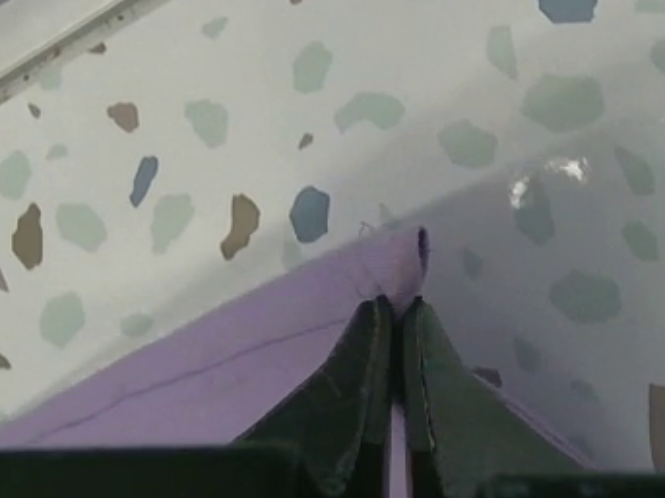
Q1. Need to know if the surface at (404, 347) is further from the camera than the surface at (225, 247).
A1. No.

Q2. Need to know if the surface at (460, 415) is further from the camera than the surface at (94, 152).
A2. No.

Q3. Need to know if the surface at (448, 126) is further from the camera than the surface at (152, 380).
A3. No.

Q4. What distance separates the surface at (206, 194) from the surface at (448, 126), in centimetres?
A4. 7.4

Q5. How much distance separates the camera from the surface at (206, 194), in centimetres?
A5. 22.7

